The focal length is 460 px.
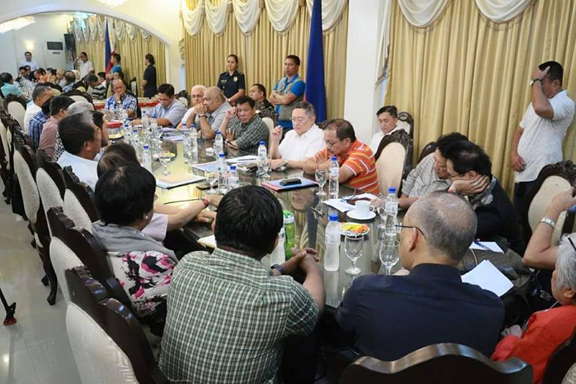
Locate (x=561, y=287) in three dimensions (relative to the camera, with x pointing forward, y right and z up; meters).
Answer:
(1.31, 0.78, -0.27)

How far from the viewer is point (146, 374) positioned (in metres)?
1.00

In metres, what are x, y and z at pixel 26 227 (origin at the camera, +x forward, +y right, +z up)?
(4.19, -2.40, -0.32)

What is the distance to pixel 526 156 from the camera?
3.51 metres

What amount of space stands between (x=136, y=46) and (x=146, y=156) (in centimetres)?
851

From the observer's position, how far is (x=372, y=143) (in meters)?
4.57

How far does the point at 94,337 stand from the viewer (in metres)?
1.04

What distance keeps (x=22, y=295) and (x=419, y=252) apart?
2729 mm

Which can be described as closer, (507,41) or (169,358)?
(169,358)

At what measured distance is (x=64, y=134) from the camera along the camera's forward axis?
274cm

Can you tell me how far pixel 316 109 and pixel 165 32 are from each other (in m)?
4.66

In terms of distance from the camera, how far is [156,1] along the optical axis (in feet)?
27.3

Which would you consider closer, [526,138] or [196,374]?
[196,374]

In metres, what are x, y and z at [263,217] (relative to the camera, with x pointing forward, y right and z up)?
(1.32, -0.07, -0.07)

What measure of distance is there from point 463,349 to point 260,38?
6.41 meters

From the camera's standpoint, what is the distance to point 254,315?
117cm

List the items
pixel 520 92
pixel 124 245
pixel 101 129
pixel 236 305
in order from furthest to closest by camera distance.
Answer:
pixel 520 92
pixel 101 129
pixel 124 245
pixel 236 305

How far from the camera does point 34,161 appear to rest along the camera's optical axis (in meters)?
2.79

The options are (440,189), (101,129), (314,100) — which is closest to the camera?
(440,189)

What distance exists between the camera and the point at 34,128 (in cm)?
437

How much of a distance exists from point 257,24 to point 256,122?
3123 mm

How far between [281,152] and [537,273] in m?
2.37

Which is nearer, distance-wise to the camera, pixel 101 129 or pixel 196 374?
pixel 196 374
